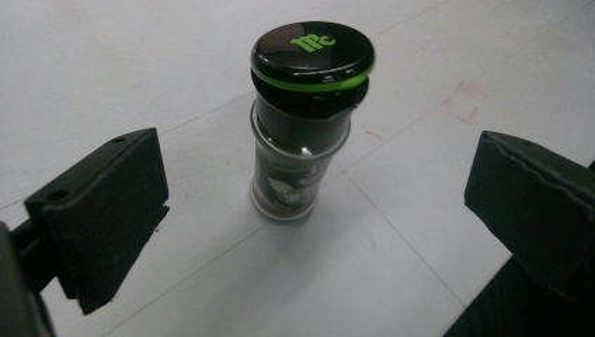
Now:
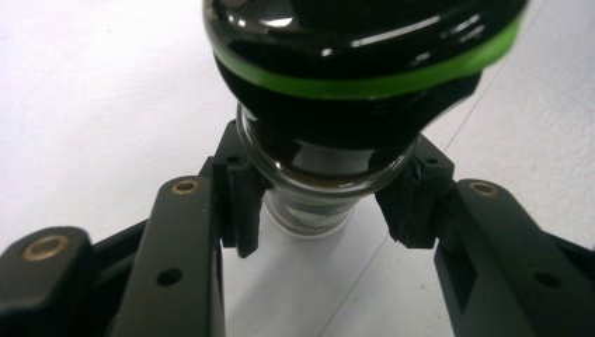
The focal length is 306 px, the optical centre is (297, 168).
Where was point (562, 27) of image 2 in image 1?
out of view
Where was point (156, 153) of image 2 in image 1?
out of view
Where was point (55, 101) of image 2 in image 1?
out of view
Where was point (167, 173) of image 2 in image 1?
out of view
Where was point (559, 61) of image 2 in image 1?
out of view
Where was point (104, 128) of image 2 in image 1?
out of view
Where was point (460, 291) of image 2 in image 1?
on the gripper
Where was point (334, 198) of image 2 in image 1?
on the gripper
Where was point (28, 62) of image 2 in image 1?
out of view
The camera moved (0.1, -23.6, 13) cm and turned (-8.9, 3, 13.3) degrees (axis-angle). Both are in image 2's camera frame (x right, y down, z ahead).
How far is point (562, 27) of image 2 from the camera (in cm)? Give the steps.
Match in image 1: out of view, so can't triangulate
Depth by eye ≈ 20.7 cm
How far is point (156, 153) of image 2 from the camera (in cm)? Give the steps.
Match in image 1: out of view, so can't triangulate
Depth by eye ≈ 15.2 cm
